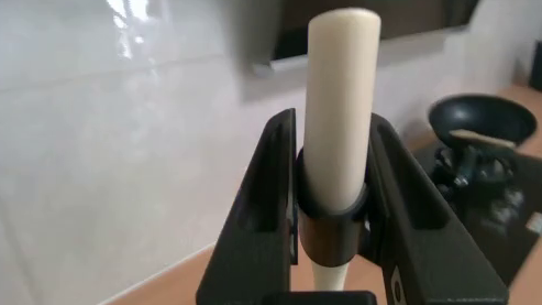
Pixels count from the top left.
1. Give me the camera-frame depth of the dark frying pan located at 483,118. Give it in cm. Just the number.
107.7
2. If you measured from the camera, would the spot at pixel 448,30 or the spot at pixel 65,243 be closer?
spot at pixel 65,243
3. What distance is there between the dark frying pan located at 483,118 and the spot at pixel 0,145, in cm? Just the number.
119.6
